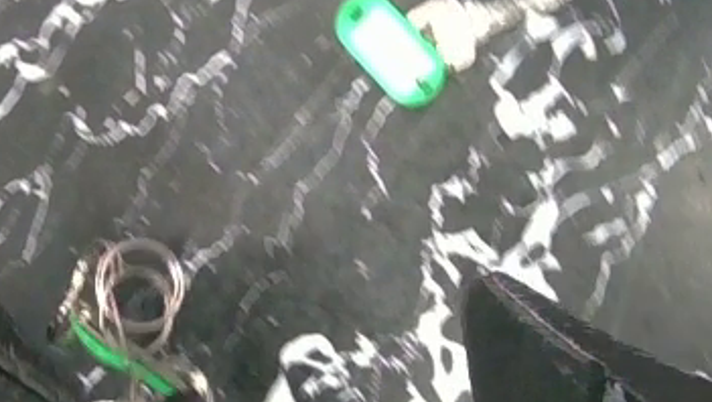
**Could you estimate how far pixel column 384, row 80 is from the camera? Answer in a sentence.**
Seen from the camera, pixel column 384, row 80 lies at a depth of 30.6 cm.

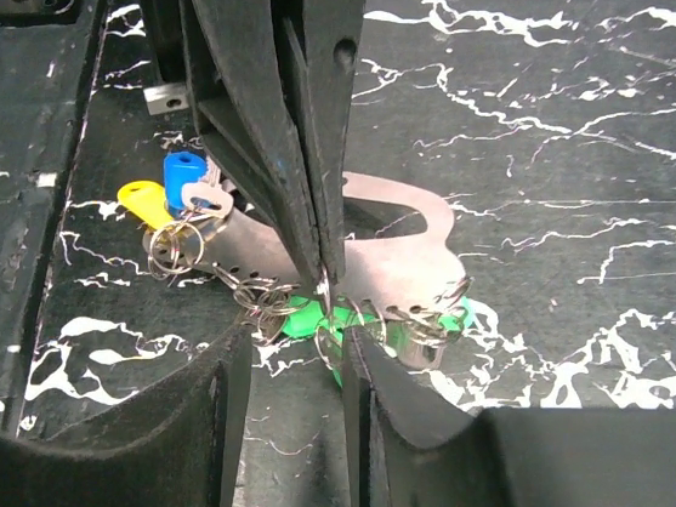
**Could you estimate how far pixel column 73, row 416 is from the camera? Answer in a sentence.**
Seen from the camera, pixel column 73, row 416 lies at a depth of 22.6 cm.

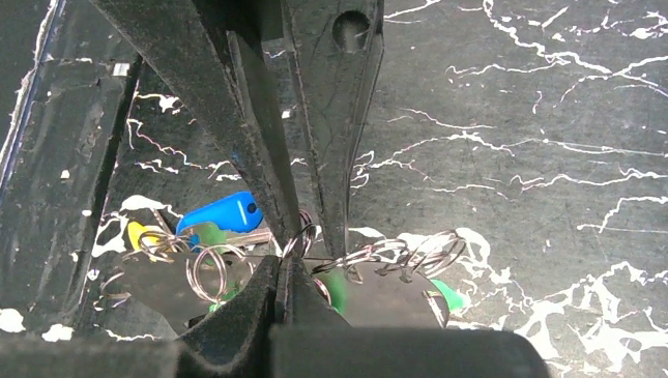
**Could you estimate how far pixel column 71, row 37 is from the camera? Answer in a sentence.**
Seen from the camera, pixel column 71, row 37 lies at a depth of 28.9 cm.

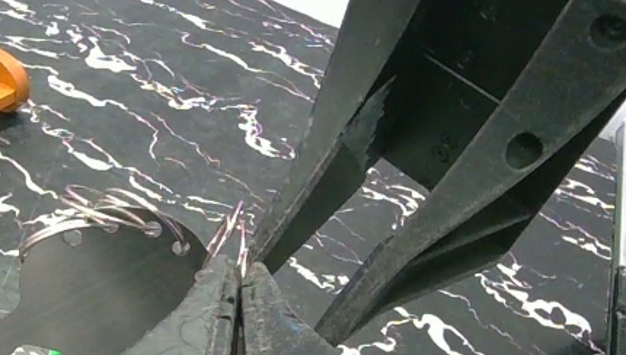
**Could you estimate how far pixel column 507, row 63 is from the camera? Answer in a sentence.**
Seen from the camera, pixel column 507, row 63 lies at a depth of 17.8 cm.

